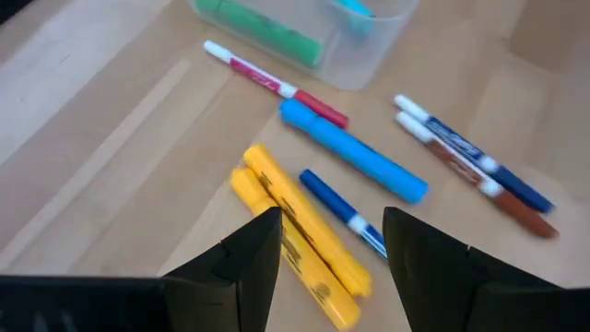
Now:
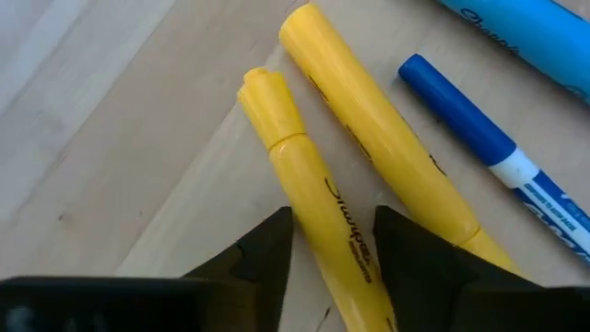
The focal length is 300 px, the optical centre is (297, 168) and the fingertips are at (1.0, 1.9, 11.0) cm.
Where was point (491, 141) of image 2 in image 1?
[345, 211]
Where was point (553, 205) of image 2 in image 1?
[376, 242]
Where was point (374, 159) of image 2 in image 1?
[297, 217]
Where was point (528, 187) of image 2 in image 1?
[364, 234]
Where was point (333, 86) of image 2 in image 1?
[272, 180]
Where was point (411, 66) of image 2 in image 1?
[305, 175]
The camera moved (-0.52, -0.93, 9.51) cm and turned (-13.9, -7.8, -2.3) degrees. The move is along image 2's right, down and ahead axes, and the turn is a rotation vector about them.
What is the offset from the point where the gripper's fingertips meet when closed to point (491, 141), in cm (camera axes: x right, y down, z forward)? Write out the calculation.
In image 1: (345, 211)
Lens distortion: small
Without the rotation = (345, 211) rotated by (13.9, 7.8, 2.3) degrees = (387, 141)
Parallax in x = 387 - 491 = -104 px
Pixels from centre = 387 - 297 = 90 px
Depth = (focal length * move right - pixels from centre * move ahead) / parallax = (300 * (-0.52) - 90 * 9.51) / (-104) = (-156 - 855.9) / (-104) = -1011.9 / (-104) = 9.7 cm
Right of the camera = (x - centre x) * depth / focal length = (491 - 297) * 9.7 / 300 = 6.3 cm
Down from the camera = (y - centre y) * depth / focal length = (141 - 168) * 9.7 / 300 = -0.9 cm
From the fingertips = (right, down, depth) - fingertips = (6.3, -0.9, 9.7) - (1.0, 1.9, 11.0) = (5.3, -2.8, -1.3) cm
Would closing now pinch that exact spot? no
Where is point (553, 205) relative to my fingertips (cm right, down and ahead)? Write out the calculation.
In image 1: (376, 242)
Lens distortion: small
Without the rotation = (376, 242) rotated by (13.9, 7.8, 2.3) degrees = (417, 173)
Parallax in x = 417 - 553 = -136 px
Pixels from centre = 417 - 297 = 120 px
Depth = (focal length * move right - pixels from centre * move ahead) / parallax = (300 * (-0.52) - 120 * 9.51) / (-136) = (-156 - 1141.2) / (-136) = -1297.2 / (-136) = 9.5 cm
Right of the camera = (x - centre x) * depth / focal length = (553 - 297) * 9.5 / 300 = 8.1 cm
Down from the camera = (y - centre y) * depth / focal length = (205 - 168) * 9.5 / 300 = 1.2 cm
From the fingertips = (right, down, depth) - fingertips = (8.1, 1.2, 9.5) - (1.0, 1.9, 11.0) = (7.1, -0.7, -1.5) cm
Would closing now pinch that exact spot? no
